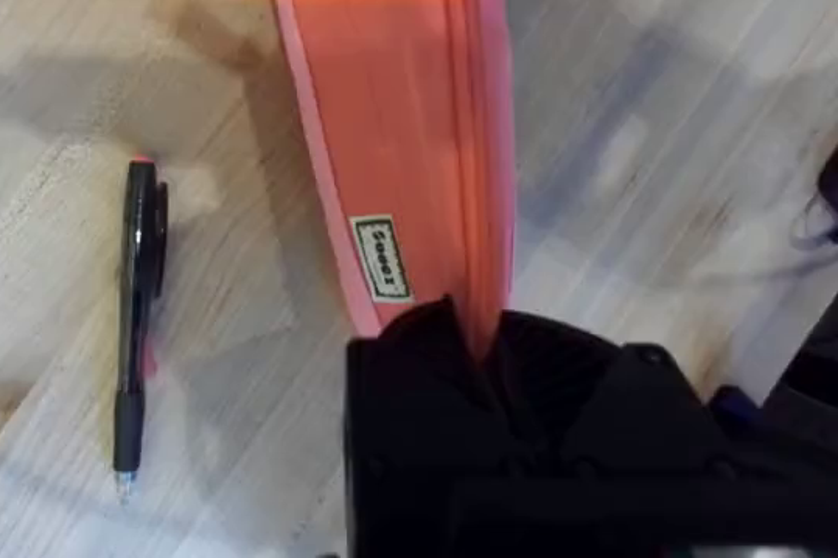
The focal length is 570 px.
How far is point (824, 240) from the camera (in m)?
0.35
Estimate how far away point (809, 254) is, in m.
0.35
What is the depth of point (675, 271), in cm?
31.7
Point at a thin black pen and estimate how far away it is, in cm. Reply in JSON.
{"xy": [137, 333], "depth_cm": 23.0}
